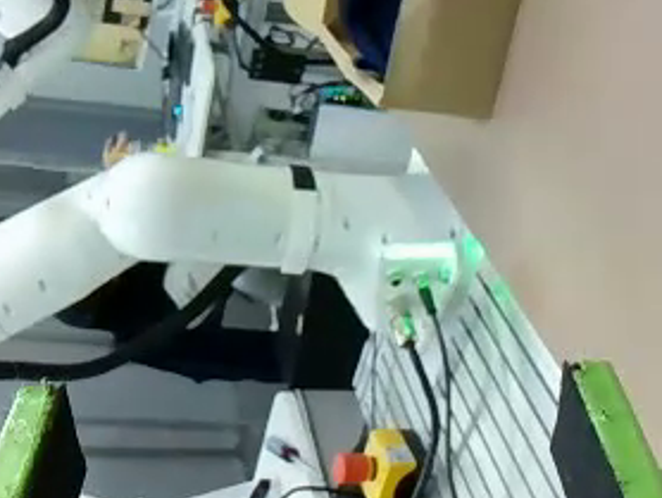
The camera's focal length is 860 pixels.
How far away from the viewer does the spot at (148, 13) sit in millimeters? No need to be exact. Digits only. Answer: 3110
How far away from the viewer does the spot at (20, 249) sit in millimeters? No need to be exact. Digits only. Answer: 811
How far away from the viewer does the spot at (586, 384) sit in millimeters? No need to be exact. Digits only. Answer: 128
